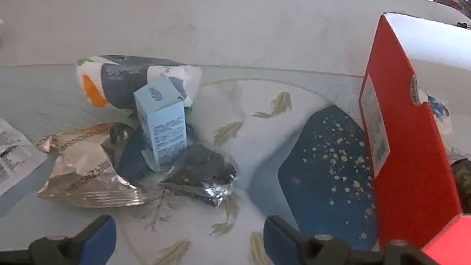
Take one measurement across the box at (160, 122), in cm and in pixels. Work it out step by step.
Physical size ≈ 3.4 cm
Endpoints: (142, 128), (184, 116)
Apparent size = √((184 - 142)² + (128 - 116)²) = 44 px
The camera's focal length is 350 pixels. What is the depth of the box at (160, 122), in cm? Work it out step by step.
Depth = focal length · physical size / apparent size = 350 · 3.4 / 44 = 27.0 cm
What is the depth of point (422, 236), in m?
0.167
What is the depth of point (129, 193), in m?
0.271
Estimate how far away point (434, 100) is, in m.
0.274
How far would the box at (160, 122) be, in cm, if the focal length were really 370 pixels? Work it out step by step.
Depth = focal length · physical size / apparent size = 370 · 3.4 / 44 = 28.6 cm
